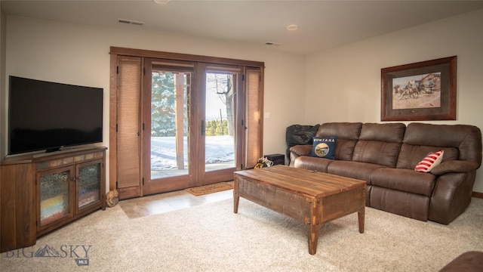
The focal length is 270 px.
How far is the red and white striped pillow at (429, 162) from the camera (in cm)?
317.0
